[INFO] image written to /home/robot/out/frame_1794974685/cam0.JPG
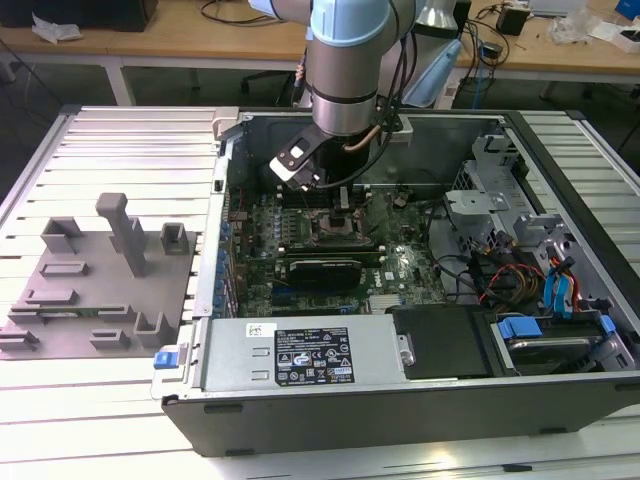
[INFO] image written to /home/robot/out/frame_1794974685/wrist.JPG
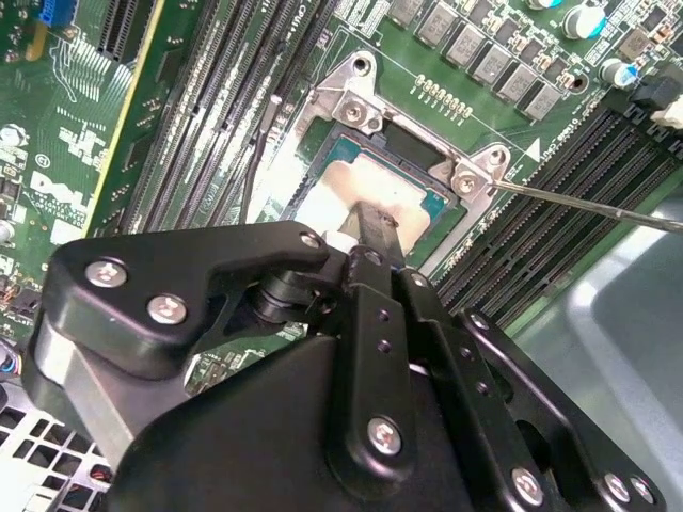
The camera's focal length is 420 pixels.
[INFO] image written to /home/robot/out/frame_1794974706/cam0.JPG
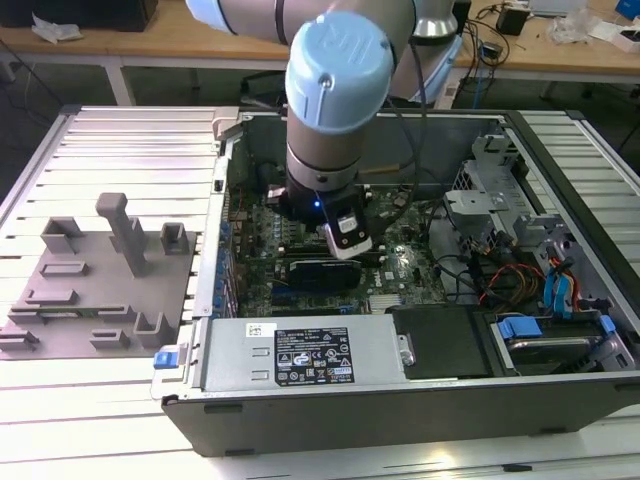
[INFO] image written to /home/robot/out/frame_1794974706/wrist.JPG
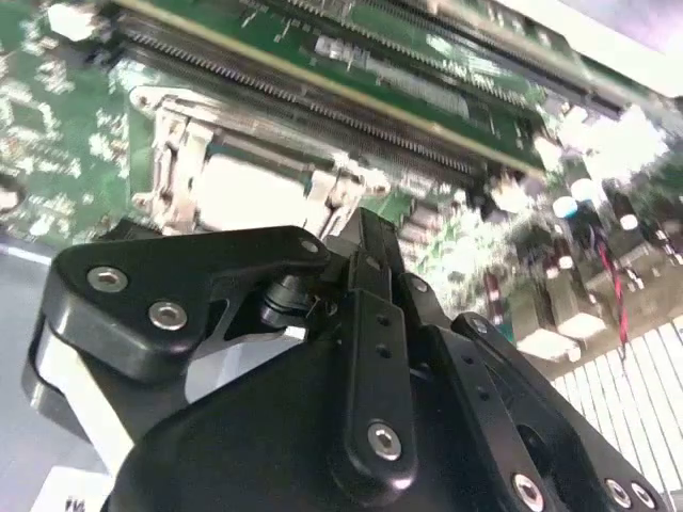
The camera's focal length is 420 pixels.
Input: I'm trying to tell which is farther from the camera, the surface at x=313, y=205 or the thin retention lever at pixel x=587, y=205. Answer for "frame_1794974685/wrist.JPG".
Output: The surface at x=313, y=205
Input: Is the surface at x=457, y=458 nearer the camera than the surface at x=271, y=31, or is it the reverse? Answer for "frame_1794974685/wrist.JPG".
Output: The surface at x=457, y=458
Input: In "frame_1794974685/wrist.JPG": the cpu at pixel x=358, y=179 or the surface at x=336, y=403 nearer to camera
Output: The surface at x=336, y=403
